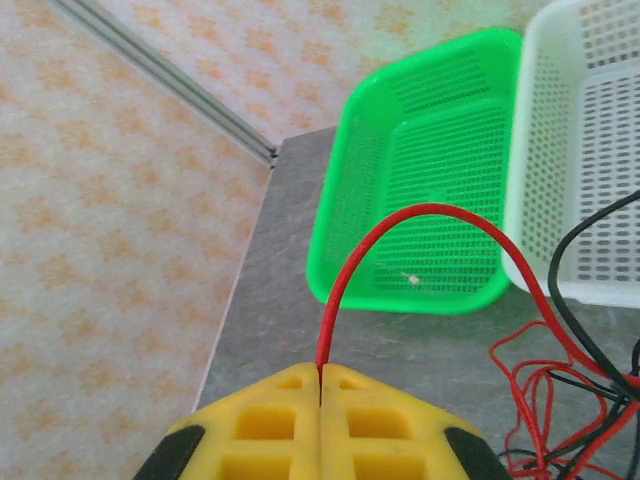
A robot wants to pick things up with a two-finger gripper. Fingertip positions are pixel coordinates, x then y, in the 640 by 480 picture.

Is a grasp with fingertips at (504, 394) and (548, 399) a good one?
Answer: Yes

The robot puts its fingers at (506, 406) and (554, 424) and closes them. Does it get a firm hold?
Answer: Yes

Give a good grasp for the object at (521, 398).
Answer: [[505, 400], [548, 409]]

